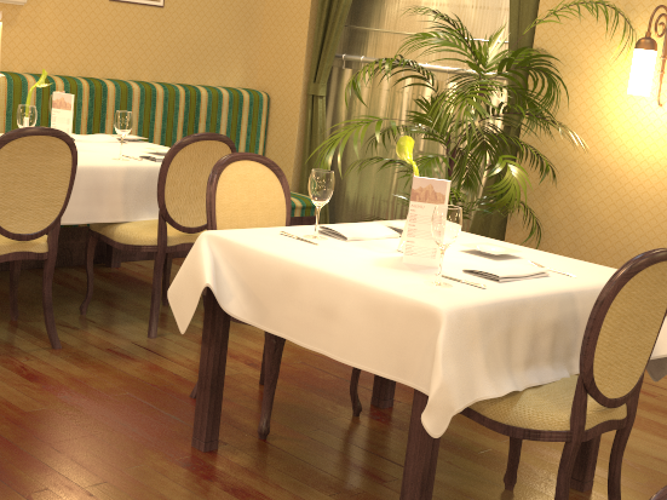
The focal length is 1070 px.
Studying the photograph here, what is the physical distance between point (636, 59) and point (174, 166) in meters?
2.43

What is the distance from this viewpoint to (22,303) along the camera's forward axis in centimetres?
522

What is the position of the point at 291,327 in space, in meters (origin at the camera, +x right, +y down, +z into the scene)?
(-0.13, 0.23, 3.23)

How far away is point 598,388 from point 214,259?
1250 mm

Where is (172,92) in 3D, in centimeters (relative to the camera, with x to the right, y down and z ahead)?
(-108, -105, 716)

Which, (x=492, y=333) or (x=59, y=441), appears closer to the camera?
(x=492, y=333)

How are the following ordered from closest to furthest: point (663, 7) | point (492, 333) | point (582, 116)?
point (492, 333), point (663, 7), point (582, 116)

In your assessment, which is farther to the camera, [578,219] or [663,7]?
[578,219]

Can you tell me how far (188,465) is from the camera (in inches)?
138

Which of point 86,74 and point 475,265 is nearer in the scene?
point 475,265

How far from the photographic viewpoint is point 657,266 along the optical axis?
2947 millimetres

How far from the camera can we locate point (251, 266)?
333 cm

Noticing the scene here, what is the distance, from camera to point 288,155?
773 centimetres

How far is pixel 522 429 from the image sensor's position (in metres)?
3.02

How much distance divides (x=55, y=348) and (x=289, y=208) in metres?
1.20

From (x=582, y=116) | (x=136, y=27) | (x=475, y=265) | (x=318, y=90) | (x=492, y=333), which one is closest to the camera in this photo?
(x=492, y=333)

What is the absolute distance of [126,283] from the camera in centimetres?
585

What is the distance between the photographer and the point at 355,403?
4156 millimetres

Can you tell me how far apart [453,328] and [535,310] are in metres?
0.42

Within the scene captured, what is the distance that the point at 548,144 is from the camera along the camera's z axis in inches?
245

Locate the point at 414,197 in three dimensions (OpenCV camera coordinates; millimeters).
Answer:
(250, -161, 3323)

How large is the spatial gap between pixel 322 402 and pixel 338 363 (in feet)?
1.85

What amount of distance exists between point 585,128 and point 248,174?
103 inches
